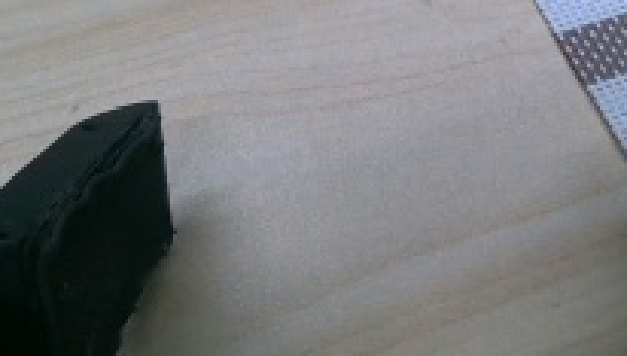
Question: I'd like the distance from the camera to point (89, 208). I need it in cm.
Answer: 7.4 centimeters

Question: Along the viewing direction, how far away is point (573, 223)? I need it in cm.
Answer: 10.2 centimeters

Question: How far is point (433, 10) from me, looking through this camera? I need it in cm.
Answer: 12.0 centimeters

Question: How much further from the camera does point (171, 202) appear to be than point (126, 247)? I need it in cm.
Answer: 2.6 centimeters

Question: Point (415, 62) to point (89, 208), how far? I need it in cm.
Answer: 6.4 centimeters

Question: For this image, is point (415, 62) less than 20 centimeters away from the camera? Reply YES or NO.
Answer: YES

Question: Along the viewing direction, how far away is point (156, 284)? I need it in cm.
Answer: 10.4 centimeters

